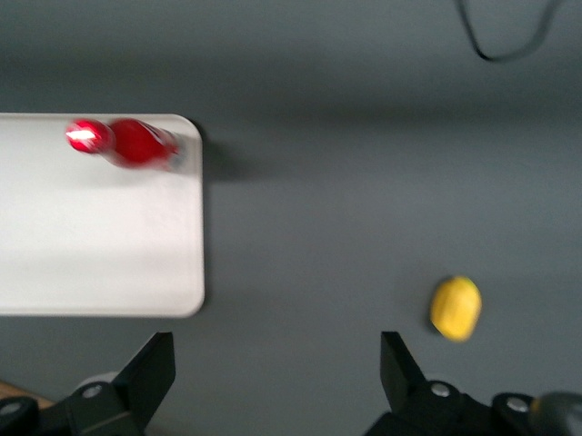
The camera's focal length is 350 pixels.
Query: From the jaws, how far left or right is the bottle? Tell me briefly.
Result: 14.7 cm to the left, more or less.
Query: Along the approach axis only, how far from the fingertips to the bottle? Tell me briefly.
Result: The bottle: 18.9 cm.
